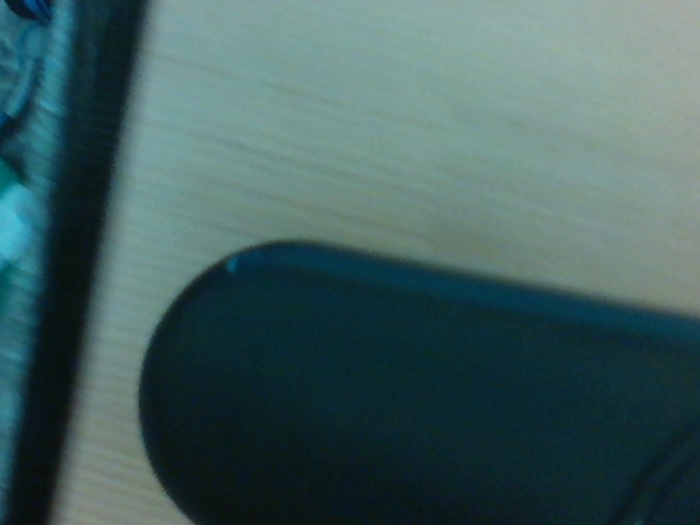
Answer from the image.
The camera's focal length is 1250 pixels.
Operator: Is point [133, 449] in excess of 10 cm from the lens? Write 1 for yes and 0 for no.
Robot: 1
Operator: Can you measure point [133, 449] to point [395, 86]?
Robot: 10.7 cm
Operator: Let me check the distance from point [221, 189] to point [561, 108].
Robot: 8.4 cm
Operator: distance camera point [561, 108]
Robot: 30.5 cm
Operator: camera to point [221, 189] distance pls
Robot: 29.7 cm
